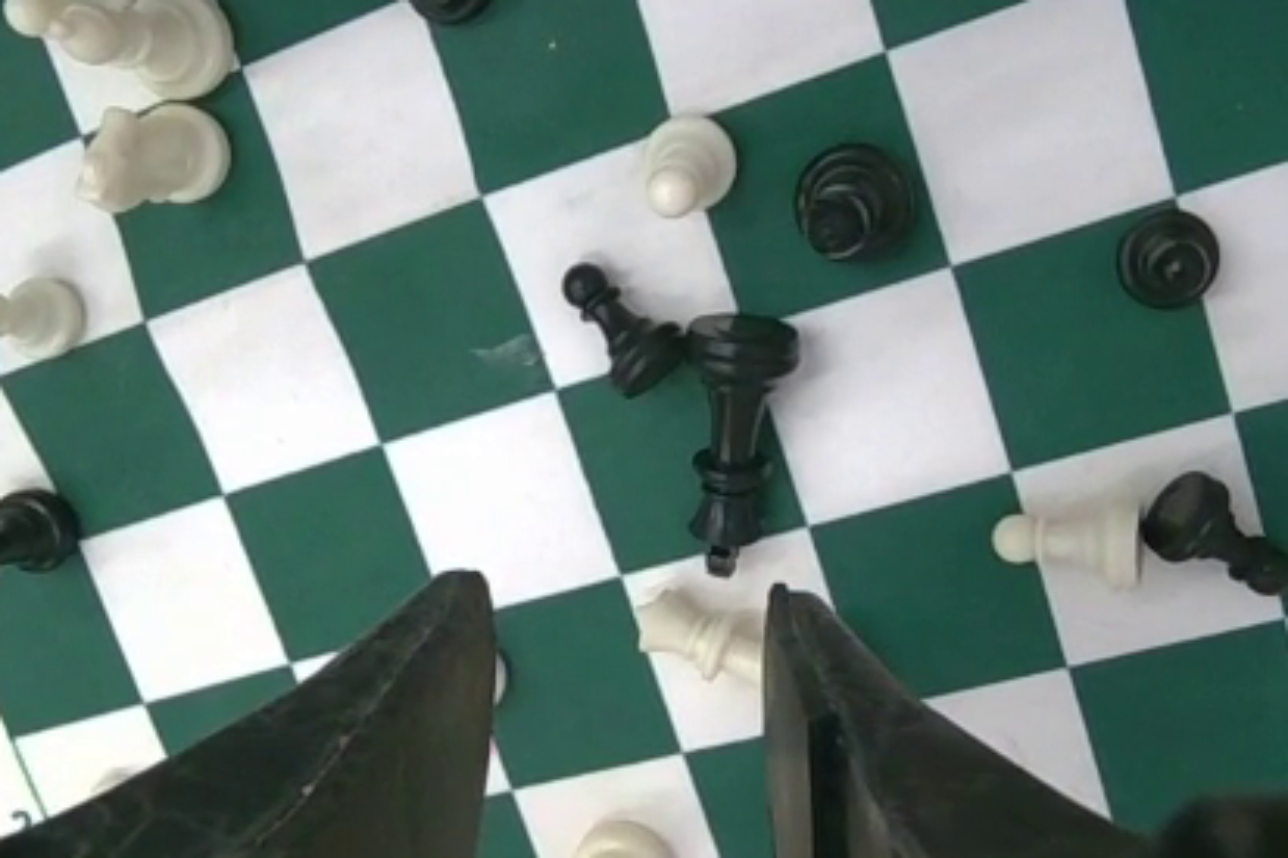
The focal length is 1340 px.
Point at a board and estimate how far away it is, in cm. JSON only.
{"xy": [1217, 20], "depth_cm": 20.6}
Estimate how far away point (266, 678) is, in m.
0.274
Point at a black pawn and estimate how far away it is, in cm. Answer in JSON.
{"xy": [647, 344], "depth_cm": 22.7}
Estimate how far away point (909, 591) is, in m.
0.239
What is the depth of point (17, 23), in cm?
22.7
